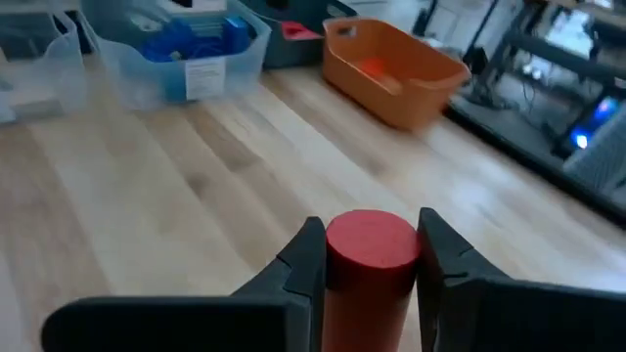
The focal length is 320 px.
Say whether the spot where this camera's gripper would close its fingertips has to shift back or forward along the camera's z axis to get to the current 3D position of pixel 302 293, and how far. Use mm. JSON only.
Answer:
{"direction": "back", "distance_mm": 47}

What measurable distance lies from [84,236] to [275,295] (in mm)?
256

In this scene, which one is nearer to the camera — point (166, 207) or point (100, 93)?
point (166, 207)

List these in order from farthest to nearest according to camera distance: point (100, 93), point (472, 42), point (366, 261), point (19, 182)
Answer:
point (472, 42) > point (100, 93) > point (19, 182) > point (366, 261)

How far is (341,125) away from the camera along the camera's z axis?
0.431 metres

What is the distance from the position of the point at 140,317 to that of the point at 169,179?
0.296 metres

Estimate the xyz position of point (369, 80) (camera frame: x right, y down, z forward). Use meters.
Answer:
(0.070, -0.134, 0.437)

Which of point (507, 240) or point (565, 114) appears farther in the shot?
point (565, 114)

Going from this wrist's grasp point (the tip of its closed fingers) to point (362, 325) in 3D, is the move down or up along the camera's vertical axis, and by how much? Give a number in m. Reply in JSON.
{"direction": "down", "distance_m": 0.024}

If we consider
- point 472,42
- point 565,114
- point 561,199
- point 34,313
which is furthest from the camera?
point 472,42

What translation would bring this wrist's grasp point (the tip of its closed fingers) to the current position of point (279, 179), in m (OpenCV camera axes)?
(-0.052, -0.016, 0.225)

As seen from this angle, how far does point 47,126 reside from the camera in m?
0.319

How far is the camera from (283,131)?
15.57 inches

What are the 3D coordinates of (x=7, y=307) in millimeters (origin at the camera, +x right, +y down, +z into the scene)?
(-199, 83, 200)

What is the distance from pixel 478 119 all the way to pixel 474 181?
0.478 ft

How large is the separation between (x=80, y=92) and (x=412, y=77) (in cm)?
46.7

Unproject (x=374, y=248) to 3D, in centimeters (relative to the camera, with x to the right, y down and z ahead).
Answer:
(1.5, 2.0, 8.8)

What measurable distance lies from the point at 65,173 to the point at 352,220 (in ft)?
0.993

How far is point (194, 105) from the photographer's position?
0.397 meters

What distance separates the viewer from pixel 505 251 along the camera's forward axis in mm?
324

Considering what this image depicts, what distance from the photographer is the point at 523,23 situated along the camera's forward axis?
2733mm

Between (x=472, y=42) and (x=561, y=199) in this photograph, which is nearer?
(x=561, y=199)

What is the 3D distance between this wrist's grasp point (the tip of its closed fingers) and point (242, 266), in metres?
0.171

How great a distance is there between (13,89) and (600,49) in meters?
3.418

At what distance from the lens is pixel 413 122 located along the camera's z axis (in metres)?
0.451

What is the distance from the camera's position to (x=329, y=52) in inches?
18.62

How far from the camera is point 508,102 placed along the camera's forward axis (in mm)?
2916
